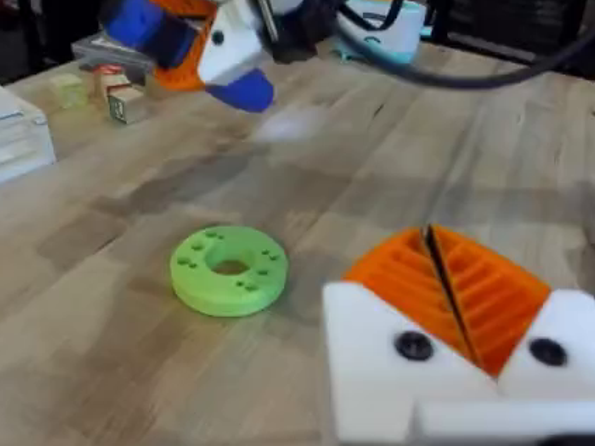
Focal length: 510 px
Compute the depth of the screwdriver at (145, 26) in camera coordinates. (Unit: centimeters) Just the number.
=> 35.1
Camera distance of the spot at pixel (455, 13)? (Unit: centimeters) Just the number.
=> 180.7
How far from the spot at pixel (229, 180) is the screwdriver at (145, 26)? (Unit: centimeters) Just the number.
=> 19.3
